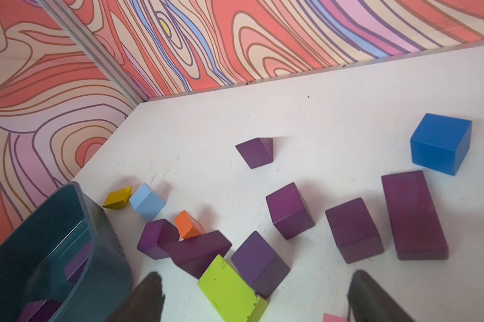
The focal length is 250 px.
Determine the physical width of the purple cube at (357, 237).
1.1 in
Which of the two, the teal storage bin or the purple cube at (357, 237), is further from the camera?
the teal storage bin
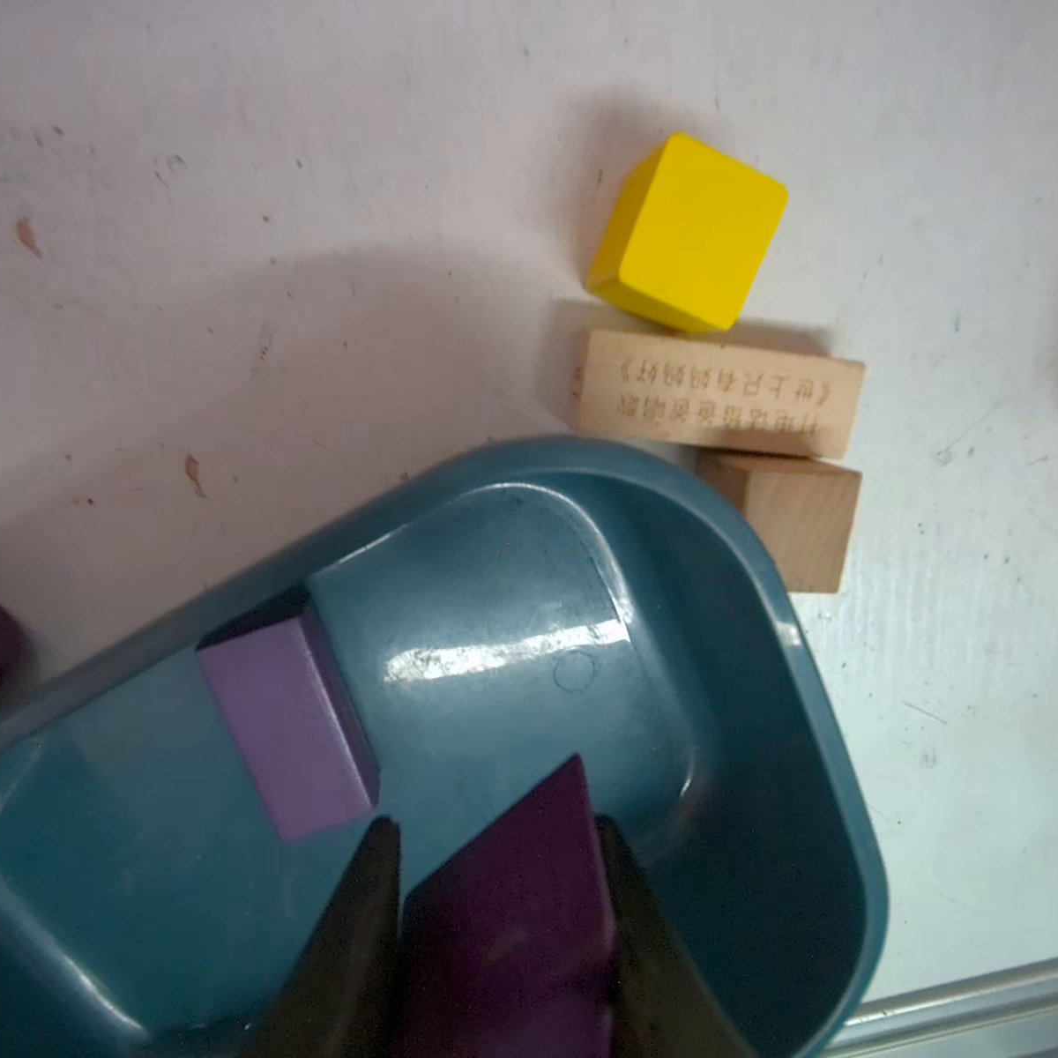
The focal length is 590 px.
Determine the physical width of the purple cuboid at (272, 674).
1.2 in
